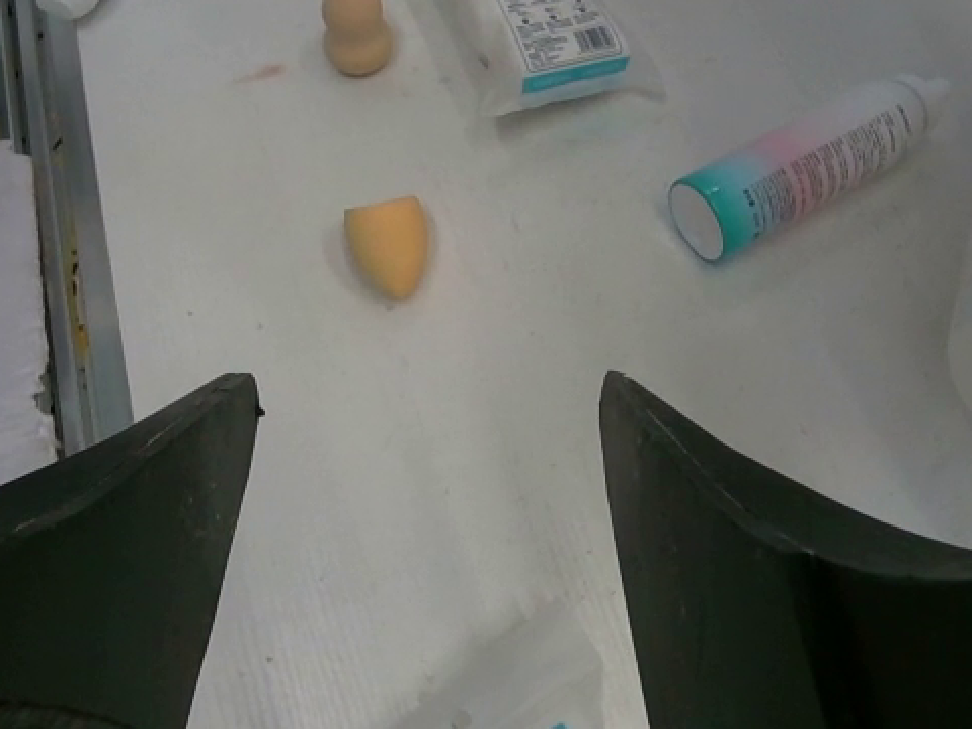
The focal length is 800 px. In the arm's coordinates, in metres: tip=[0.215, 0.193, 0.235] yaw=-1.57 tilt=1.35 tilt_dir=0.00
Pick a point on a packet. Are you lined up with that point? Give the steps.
Packet: at (521, 719)
Where the gripper would land if it went straight down: (458, 570)
Gap right in the picture ≈ 0.024 m
Gap up in the picture ≈ -0.058 m
Picture right, in the arm's axes = (cos(yaw), sin(yaw)) = (cos(-1.57), sin(-1.57)) = (0.001, -1.000)
Picture up, in the arm's axes = (-sin(yaw), cos(yaw)) = (1.000, 0.001)
Move = gap right * picture right + gap up * picture up = 0.024 * (0.001, -1.000) + (-0.058) * (1.000, 0.001) = (-0.058, -0.024) m
Target = tip + move = (0.215, 0.193) + (-0.058, -0.024) = (0.157, 0.169) m
Distance to move = sqrt((-0.058)^2 + (-0.024)^2) = 0.063 m
Lined up (within 0.02 m)? 0.063 >= 0.02, so no
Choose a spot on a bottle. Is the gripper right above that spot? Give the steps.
Bottle: at (798, 165)
Where the gripper would land if it went straight down: (458, 570)
Gap right in the picture ≈ 0.160 m
Gap up in the picture ≈ 0.175 m
Picture right, in the arm's axes = (cos(yaw), sin(yaw)) = (cos(-1.57), sin(-1.57)) = (0.001, -1.000)
Picture up, in the arm's axes = (-sin(yaw), cos(yaw)) = (1.000, 0.001)
Move = gap right * picture right + gap up * picture up = 0.160 * (0.001, -1.000) + 0.175 * (1.000, 0.001) = (0.175, -0.160) m
Target = tip + move = (0.215, 0.193) + (0.175, -0.160) = (0.390, 0.033) m
Distance to move = sqrt(0.175^2 + (-0.160)^2) = 0.237 m
Lined up (within 0.02 m)? 0.237 >= 0.02, so no
